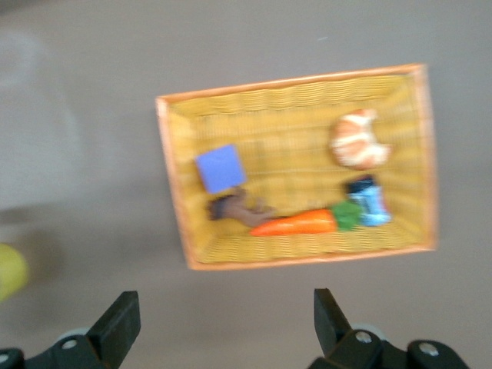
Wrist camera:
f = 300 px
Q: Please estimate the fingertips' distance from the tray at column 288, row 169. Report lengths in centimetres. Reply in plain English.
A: Straight-line range from the fingertips to the tray at column 288, row 169: 36.5 centimeters.
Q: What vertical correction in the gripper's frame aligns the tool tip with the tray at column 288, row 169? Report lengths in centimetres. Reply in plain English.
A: The up/down offset of the tray at column 288, row 169 from the tool axis, in the end effector's frame, is 4.7 centimeters up.
